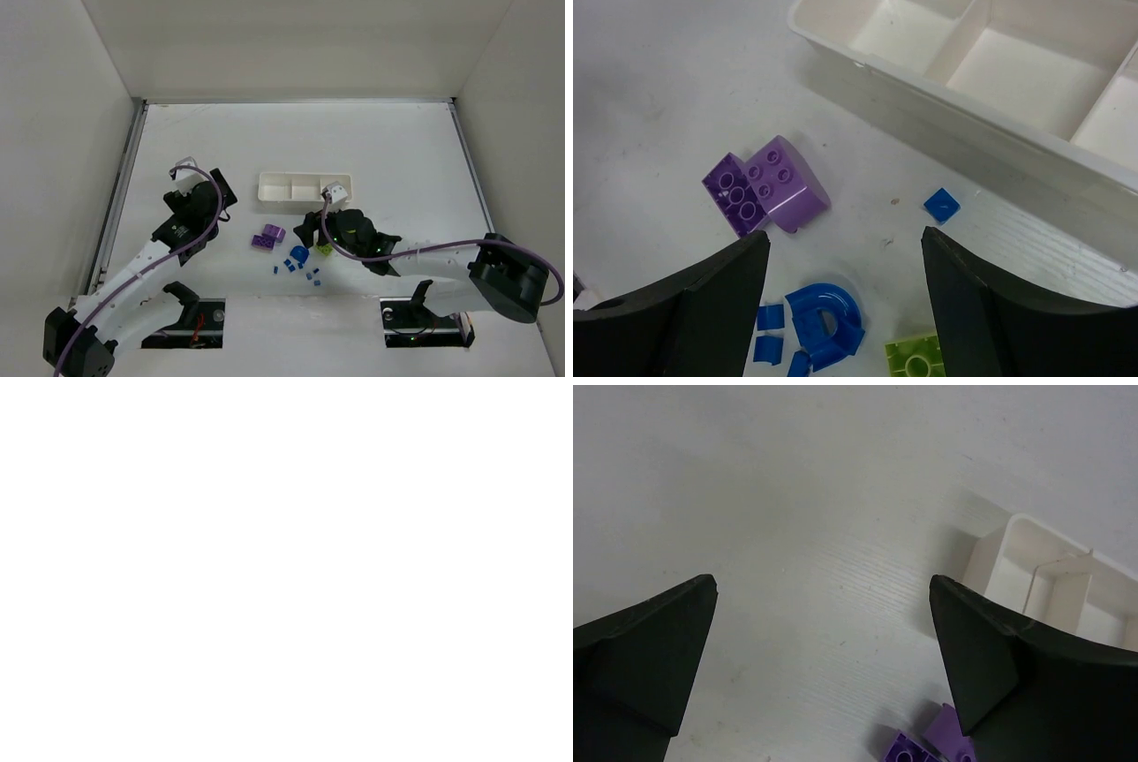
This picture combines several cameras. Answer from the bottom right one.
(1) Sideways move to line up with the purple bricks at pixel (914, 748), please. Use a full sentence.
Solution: Measured sideways from the fingers, the position of the purple bricks at pixel (914, 748) is 6.0 cm to the right.
